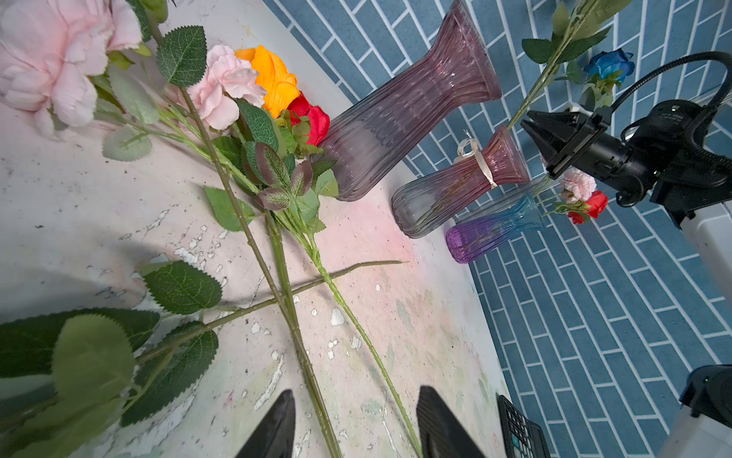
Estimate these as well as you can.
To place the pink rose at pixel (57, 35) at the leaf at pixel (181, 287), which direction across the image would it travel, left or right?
Right.
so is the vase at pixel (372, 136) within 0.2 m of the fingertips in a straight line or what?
No.
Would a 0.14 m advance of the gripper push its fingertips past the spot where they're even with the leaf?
Yes.
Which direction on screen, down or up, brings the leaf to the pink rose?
Up.
